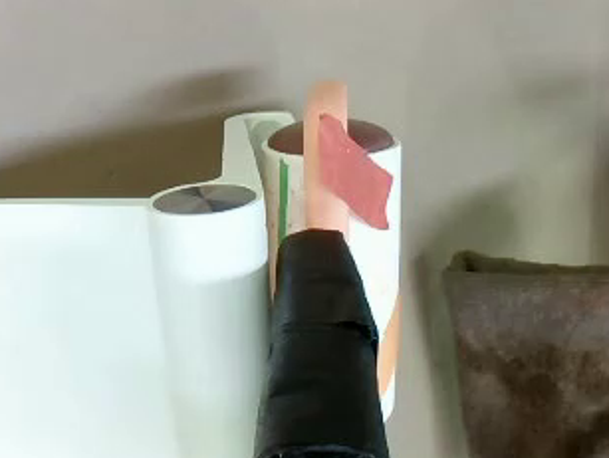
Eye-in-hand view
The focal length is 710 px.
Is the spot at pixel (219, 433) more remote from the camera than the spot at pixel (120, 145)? no
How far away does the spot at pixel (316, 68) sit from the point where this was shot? about 27.2cm
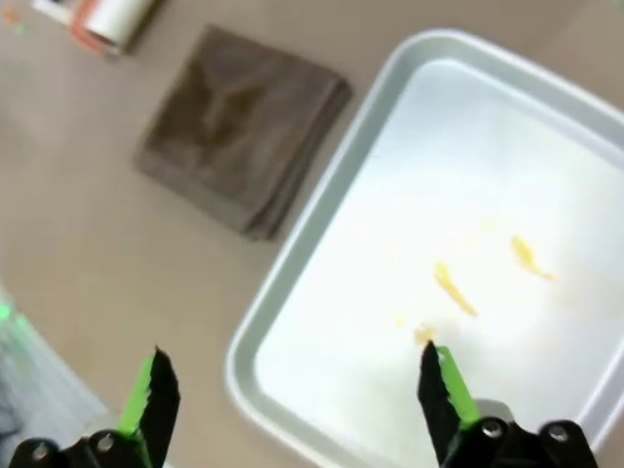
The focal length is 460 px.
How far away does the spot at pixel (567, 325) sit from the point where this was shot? about 27.5cm
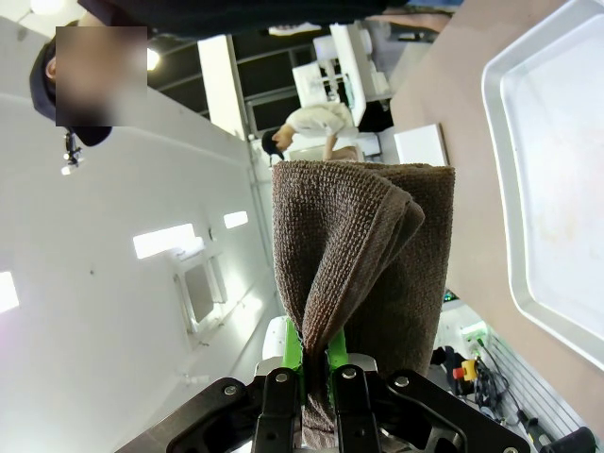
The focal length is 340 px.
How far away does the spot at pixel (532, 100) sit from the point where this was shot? about 33.5cm
